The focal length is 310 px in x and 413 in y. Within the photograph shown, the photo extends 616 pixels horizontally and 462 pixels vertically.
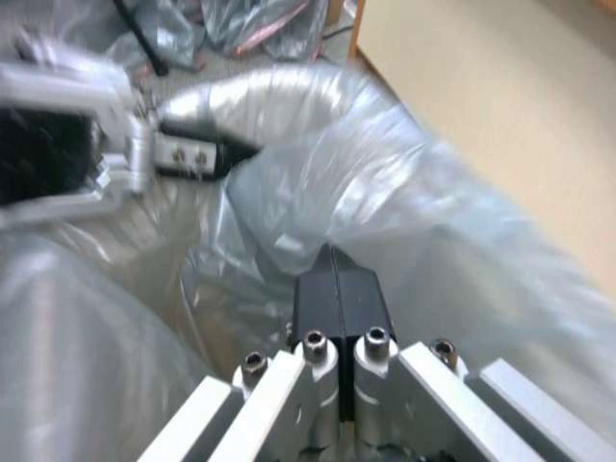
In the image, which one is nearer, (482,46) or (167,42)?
(482,46)

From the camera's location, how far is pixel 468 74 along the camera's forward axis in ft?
0.989

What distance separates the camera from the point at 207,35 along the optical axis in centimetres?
78.9

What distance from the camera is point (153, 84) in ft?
2.335

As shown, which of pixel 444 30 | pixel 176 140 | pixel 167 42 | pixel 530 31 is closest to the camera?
pixel 176 140

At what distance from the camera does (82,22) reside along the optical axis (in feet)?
2.285

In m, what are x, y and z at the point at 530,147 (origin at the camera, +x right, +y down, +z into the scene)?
(0.193, -0.056, 0.268)

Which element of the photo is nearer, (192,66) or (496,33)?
(496,33)

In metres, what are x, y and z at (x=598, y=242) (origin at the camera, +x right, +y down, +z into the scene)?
(0.227, 0.006, 0.242)

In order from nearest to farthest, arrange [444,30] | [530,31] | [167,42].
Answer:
[530,31] < [444,30] < [167,42]

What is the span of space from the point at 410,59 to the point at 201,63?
57.1 centimetres

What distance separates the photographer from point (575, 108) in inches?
9.15

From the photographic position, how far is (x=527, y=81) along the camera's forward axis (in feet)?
0.843

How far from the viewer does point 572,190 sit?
250mm

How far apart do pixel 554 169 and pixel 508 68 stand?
7.5cm

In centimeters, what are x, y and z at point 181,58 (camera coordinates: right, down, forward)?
(-30.2, -31.4, 74.7)

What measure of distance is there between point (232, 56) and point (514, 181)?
694mm

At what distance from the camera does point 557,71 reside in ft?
0.777

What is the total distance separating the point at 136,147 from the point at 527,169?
12.02 inches

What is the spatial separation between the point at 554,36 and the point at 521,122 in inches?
2.09

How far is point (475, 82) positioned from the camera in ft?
0.974

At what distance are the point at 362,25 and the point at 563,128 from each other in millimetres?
261

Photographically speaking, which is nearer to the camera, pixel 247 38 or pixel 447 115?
pixel 447 115
